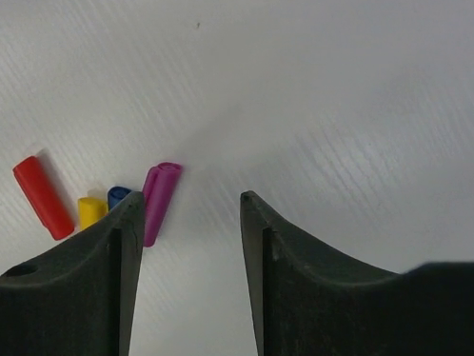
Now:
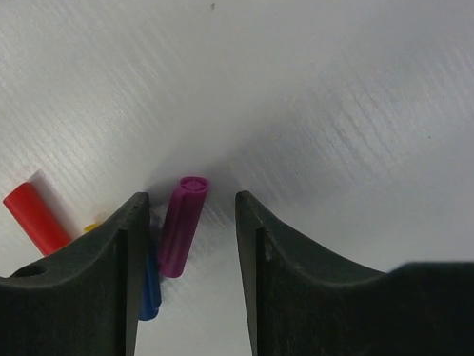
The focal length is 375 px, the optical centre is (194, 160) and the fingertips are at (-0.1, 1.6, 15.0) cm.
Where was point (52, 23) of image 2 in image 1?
[69, 28]
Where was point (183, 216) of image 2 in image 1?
[157, 193]
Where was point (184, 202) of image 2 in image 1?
[158, 180]
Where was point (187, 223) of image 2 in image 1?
[161, 199]
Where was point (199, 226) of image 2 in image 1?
[175, 205]
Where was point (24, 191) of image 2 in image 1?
[30, 164]
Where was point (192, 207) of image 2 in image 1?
[166, 185]
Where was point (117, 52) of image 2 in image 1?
[119, 56]
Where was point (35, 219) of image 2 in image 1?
[38, 187]
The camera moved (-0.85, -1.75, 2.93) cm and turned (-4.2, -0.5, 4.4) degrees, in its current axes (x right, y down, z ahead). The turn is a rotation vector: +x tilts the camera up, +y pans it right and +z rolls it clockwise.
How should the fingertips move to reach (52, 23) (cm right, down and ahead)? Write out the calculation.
Same point in image 1: (69, 28)
Lens distortion: small
With the camera's turn undone = (69, 28) rotated by (4.2, 0.5, -4.4) degrees = (58, 7)
Shift in y = 7 - 23 = -16 px
Pixels from centre = 7 - 160 = -153 px
Depth = (focal length * move down - pixels from centre * move ahead) / shift = (375 * (-1.75) - (-153) * 2.93) / (-16) = (-656.25 - (-448.29)) / (-16) = -207.96 / (-16) = 13.0 cm
Right of the camera = (x - centre x) * depth / focal length = (52 - 194) * 13.0 / 375 = -4.9 cm
Down from the camera = (y - centre y) * depth / focal length = (23 - 160) * 13.0 / 375 = -4.7 cm
Offset = (right, down, depth) - fingertips = (-4.9, -4.7, 13.0) - (-0.1, 1.6, 15.0) = (-4.8, -6.3, -2.0) cm
Would closing now pinch that exact spot? no
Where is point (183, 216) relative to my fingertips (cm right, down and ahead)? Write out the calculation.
Same point in image 1: (157, 193)
Lens distortion: small
With the camera's turn undone = (157, 193) rotated by (4.2, 0.5, -4.4) degrees = (162, 168)
Shift in y = 168 - 216 = -48 px
Pixels from centre = 168 - 160 = 8 px
Depth = (focal length * move down - pixels from centre * move ahead) / shift = (375 * (-1.75) - 8 * 2.93) / (-48) = (-656.25 - 23.44) / (-48) = -679.69 / (-48) = 14.2 cm
Right of the camera = (x - centre x) * depth / focal length = (183 - 194) * 14.2 / 375 = -0.4 cm
Down from the camera = (y - centre y) * depth / focal length = (216 - 160) * 14.2 / 375 = 2.1 cm
Offset = (right, down, depth) - fingertips = (-0.4, 2.1, 14.2) - (-0.1, 1.6, 15.0) = (-0.3, 0.5, -0.8) cm
Would closing now pinch that exact spot? yes
